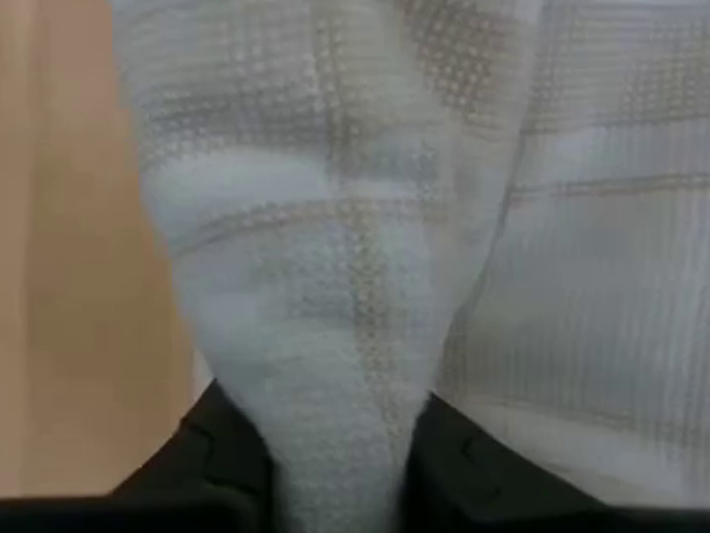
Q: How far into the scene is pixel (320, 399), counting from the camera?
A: Approximately 73 millimetres
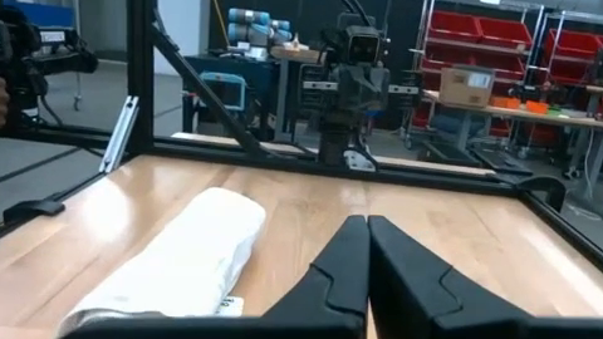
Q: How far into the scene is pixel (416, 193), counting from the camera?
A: Approximately 733 millimetres
